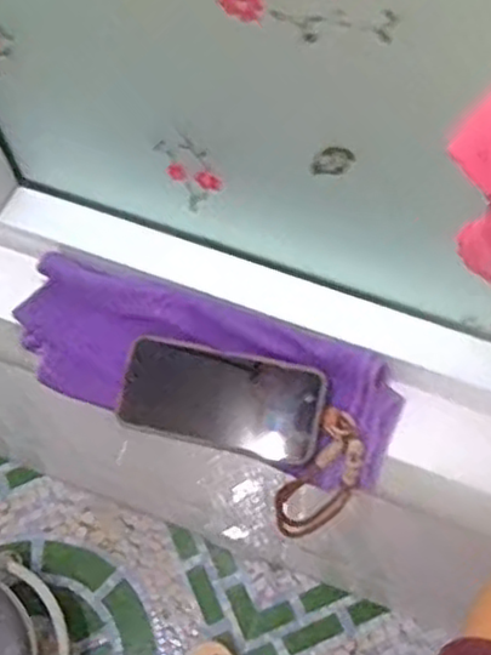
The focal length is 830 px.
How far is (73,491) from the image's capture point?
1.332 meters

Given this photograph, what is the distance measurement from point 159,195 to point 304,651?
825 mm

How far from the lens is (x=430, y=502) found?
670 millimetres

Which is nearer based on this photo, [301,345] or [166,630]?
[301,345]

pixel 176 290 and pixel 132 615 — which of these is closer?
pixel 176 290

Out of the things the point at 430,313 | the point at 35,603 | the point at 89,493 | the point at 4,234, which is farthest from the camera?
the point at 89,493

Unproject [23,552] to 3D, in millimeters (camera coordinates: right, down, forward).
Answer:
(-350, 354, 1275)

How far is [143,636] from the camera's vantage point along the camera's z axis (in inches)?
49.23

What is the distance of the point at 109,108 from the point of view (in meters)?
0.597

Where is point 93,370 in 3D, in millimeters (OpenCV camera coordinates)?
(-127, 36, 693)

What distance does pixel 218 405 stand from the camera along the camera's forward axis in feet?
2.217

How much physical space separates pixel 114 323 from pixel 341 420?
0.204 m

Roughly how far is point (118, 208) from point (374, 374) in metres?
0.254

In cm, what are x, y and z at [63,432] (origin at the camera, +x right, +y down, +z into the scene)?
(-29.5, 17.0, 133.0)

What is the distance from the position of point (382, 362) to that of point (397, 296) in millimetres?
53

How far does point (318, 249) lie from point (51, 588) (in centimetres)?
80.0

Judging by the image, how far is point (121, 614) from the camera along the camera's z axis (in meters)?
1.263

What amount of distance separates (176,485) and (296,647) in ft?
1.010

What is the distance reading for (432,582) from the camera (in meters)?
1.190

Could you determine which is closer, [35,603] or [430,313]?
[430,313]

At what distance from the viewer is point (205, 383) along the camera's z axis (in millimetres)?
680

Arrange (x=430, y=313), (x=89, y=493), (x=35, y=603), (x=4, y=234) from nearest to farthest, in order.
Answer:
(x=430, y=313)
(x=4, y=234)
(x=35, y=603)
(x=89, y=493)

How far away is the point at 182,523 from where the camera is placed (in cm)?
129.5
